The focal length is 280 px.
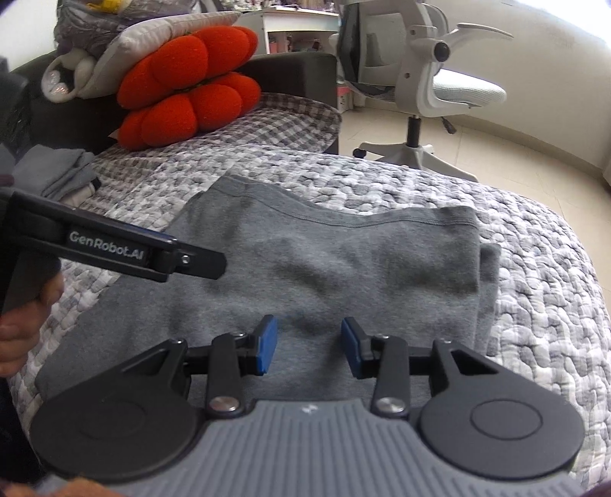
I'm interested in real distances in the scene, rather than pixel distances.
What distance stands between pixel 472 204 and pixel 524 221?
7.1 centimetres

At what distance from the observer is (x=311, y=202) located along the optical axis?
27.6 cm

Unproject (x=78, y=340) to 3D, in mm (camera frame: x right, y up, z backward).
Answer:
(-184, -70, -166)

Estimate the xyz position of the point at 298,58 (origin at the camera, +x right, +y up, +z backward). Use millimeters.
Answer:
(-23, 488, -590)

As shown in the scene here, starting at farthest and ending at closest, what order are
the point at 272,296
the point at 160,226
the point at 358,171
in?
the point at 358,171 → the point at 160,226 → the point at 272,296

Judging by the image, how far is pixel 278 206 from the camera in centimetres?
26.3

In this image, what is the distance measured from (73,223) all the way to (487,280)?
25.6 centimetres

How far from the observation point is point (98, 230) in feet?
0.30

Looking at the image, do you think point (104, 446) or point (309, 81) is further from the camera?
point (309, 81)

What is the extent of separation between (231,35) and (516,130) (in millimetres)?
2011

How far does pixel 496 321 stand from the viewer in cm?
17.2

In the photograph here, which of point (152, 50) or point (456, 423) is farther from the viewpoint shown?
point (152, 50)

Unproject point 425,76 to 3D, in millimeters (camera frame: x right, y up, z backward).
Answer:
(292, 438, -559)

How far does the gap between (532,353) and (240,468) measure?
0.21 m

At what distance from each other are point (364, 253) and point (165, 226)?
220 millimetres

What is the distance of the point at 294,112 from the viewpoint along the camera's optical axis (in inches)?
26.12

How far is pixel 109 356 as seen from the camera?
16.1 centimetres

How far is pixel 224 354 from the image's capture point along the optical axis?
8.1 cm

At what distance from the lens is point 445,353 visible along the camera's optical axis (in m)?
0.07

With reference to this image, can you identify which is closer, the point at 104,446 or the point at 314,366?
the point at 104,446

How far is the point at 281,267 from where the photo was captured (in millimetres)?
210

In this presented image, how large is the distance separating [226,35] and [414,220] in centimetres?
58.6

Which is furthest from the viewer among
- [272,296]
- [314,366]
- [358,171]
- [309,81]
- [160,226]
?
[309,81]
